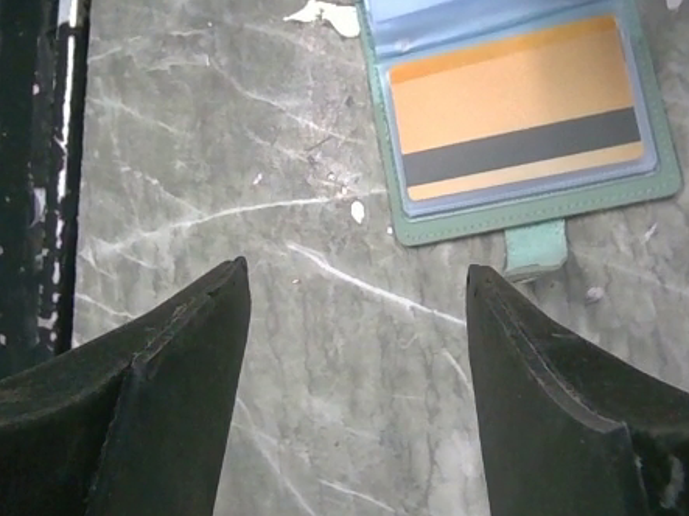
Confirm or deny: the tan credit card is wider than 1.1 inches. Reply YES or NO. YES
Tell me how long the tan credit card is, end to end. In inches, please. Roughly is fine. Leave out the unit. 3
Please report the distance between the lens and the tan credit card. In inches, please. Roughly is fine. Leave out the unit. 10
